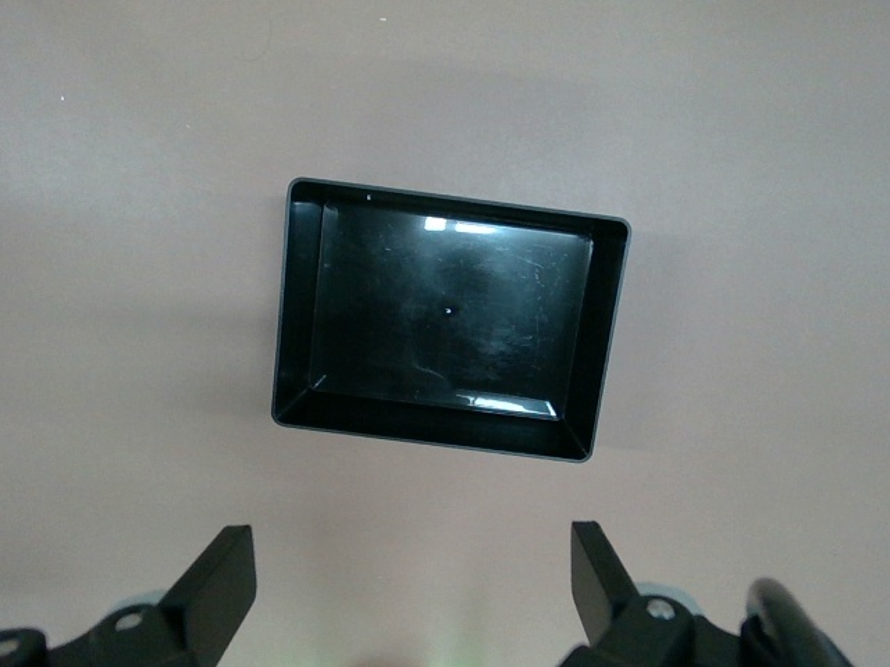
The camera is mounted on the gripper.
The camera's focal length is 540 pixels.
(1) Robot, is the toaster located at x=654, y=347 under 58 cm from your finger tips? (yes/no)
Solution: I don't see the toaster anywhere in the frame.
(2) What's the image-vertical offset of the box located at x=299, y=307 from the gripper's line in the wrist camera? I need it in centimetres.
Solution: 4 cm up.
